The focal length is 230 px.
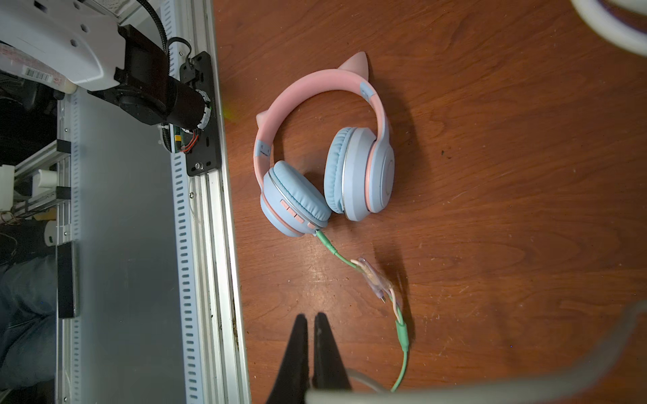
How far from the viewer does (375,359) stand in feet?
0.848

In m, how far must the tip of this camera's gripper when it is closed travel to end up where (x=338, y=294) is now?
0.201

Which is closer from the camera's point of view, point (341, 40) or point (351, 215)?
point (351, 215)

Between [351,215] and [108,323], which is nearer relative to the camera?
[351,215]

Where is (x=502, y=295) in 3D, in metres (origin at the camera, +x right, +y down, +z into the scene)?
(0.184, 0.088, 0.216)

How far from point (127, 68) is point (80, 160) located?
0.484 metres

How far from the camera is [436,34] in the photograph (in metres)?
0.254

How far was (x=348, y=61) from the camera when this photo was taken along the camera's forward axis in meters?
0.276

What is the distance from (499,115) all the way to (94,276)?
0.765 m

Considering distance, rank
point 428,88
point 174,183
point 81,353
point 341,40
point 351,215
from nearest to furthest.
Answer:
point 351,215 < point 428,88 < point 341,40 < point 174,183 < point 81,353

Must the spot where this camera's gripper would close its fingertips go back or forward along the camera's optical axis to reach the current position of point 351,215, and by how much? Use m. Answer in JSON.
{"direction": "forward", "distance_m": 0.130}

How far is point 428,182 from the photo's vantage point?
24.8cm

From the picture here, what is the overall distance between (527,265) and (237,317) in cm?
35.8

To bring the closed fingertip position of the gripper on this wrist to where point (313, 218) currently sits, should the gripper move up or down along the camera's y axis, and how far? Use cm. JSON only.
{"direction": "up", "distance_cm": 2.9}

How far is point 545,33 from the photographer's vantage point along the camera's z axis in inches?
8.48

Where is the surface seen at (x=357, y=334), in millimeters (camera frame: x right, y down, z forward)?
(56, 153, 269)

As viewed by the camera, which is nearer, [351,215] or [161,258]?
[351,215]

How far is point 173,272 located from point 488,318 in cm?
45.6

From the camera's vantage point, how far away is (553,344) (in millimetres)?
199

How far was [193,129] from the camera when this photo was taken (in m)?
0.382

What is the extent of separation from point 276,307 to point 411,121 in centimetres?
28.4

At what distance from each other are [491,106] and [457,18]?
102 millimetres

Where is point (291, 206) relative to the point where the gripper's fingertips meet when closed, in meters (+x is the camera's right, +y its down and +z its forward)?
(-0.018, -0.041, 0.137)

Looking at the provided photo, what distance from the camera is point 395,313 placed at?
23.9cm

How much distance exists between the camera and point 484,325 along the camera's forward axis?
22.0cm

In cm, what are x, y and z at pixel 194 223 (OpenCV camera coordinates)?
(-19.9, 4.3, 39.0)

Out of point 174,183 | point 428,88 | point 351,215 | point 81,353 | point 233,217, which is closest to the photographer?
point 351,215
